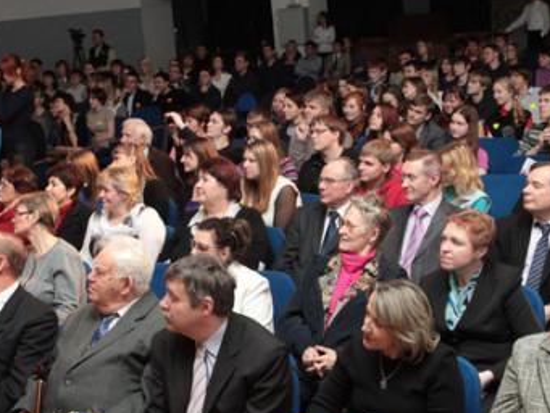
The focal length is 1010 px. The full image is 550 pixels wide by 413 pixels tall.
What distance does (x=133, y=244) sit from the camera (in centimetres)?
364

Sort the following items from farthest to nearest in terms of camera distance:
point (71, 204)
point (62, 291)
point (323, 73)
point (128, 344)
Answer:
point (323, 73) → point (71, 204) → point (62, 291) → point (128, 344)

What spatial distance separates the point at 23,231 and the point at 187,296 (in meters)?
1.67

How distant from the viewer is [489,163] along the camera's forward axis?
729 centimetres

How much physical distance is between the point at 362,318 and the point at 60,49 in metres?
13.6

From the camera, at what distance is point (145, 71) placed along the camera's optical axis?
13736 millimetres

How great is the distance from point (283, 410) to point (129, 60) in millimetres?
13915

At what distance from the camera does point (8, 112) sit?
942 centimetres

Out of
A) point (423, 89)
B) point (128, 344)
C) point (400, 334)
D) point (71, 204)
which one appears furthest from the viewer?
point (423, 89)

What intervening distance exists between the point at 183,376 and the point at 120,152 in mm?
3149

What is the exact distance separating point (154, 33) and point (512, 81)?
369 inches

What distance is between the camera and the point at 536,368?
2.98m

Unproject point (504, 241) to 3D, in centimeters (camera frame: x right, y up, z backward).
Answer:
(100, -15, -442)

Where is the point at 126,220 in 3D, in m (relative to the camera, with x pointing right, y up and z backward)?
(-0.78, -0.07, -5.29)

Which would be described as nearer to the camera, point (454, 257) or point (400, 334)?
point (400, 334)

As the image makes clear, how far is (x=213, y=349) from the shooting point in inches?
131

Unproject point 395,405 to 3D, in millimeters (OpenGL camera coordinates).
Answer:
(368, -607, -3091)

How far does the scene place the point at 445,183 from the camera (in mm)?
5044

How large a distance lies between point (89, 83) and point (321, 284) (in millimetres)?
9775

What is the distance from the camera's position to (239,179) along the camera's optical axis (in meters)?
5.17

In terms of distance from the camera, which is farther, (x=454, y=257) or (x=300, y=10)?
(x=300, y=10)

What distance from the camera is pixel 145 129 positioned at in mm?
6679

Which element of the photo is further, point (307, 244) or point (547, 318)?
point (307, 244)
